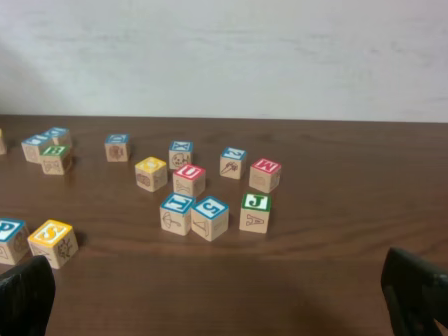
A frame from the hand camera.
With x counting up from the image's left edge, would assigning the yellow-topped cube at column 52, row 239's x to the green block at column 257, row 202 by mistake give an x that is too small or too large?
too small
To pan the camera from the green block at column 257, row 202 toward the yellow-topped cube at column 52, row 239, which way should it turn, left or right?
left
